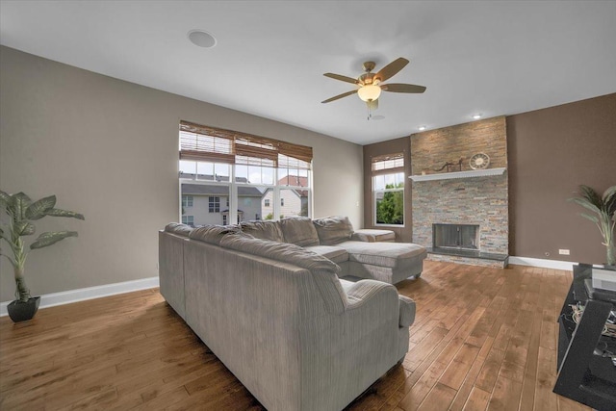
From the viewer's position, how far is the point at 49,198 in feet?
8.62

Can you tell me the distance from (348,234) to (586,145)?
13.6 ft

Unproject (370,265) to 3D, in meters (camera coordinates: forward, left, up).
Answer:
(3.53, -0.87, -0.84)

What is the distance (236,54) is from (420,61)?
83.9 inches

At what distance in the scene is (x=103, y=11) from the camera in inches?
85.7

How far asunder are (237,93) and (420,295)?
383cm

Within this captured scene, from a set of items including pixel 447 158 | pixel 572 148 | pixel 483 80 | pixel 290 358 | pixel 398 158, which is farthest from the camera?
pixel 398 158

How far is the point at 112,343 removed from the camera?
211 centimetres

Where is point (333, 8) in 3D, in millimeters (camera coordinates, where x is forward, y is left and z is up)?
(2160, -220, 1699)

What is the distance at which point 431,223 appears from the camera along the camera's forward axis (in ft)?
18.8

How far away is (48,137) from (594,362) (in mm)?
5017

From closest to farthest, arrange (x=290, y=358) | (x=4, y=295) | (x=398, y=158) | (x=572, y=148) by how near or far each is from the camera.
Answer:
(x=290, y=358) → (x=4, y=295) → (x=572, y=148) → (x=398, y=158)

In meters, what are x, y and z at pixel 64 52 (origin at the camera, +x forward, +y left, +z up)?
(2.78, 2.70, 1.70)

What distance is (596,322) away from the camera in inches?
43.3

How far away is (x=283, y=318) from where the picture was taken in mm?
1109

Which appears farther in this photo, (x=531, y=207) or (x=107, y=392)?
(x=531, y=207)

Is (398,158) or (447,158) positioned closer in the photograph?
(447,158)

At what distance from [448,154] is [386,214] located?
2.11 meters

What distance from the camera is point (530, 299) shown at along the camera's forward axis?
9.72 feet

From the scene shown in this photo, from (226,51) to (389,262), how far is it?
10.5ft

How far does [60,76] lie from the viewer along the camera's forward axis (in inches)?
118

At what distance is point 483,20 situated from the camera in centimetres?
231

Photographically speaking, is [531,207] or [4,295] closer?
[4,295]
